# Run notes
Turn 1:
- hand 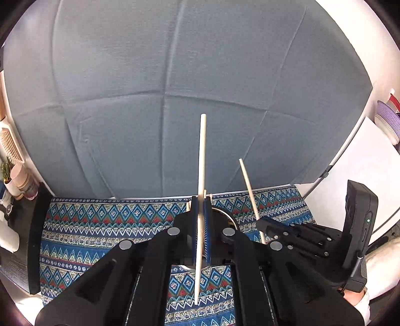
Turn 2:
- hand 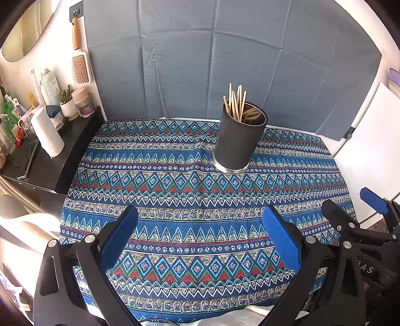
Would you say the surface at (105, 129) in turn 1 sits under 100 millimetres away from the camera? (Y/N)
N
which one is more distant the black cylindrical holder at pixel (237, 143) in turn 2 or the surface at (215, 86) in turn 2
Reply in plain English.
In terms of distance to the camera, between the black cylindrical holder at pixel (237, 143) in turn 2 and the surface at (215, 86) in turn 2 the larger belongs to the surface at (215, 86) in turn 2.
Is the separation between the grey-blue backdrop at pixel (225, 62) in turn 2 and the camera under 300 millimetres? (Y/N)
N
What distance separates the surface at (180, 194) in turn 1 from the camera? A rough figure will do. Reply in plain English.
The estimated depth of the surface at (180, 194) in turn 1 from the camera is 455 millimetres.
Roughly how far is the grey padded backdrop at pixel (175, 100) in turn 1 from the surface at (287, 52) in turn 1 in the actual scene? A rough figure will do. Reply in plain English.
The estimated distance from the surface at (287, 52) in turn 1 to the grey padded backdrop at pixel (175, 100) in turn 1 is 233 millimetres.
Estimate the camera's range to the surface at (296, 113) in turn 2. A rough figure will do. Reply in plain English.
The range from the camera to the surface at (296, 113) in turn 2 is 512 millimetres.
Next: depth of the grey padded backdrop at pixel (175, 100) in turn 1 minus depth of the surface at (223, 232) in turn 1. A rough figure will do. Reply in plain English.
From the viewpoint, the grey padded backdrop at pixel (175, 100) in turn 1 is farther than the surface at (223, 232) in turn 1 by approximately 164 millimetres.
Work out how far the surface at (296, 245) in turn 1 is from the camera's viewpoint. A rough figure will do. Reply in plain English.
The estimated depth of the surface at (296, 245) in turn 1 from the camera is 131 millimetres.
